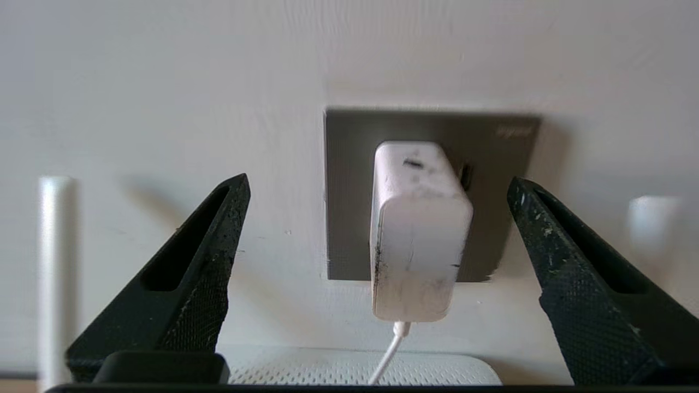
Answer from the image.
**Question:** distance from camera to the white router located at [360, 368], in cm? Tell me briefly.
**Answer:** Somewhere near 22.4 cm.

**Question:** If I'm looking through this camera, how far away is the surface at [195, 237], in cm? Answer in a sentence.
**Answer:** The depth is 8.9 cm.

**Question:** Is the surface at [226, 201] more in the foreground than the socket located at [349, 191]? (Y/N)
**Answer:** Y.

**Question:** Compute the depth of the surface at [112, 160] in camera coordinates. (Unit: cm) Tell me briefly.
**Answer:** Roughly 17.0 cm from the viewpoint.

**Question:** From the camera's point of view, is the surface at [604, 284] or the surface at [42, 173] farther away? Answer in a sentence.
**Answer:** That would be the surface at [42, 173].

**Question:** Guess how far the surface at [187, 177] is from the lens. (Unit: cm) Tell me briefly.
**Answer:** Maybe 17.4 cm.

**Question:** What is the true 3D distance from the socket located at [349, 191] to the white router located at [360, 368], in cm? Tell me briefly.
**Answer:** About 12.4 cm apart.

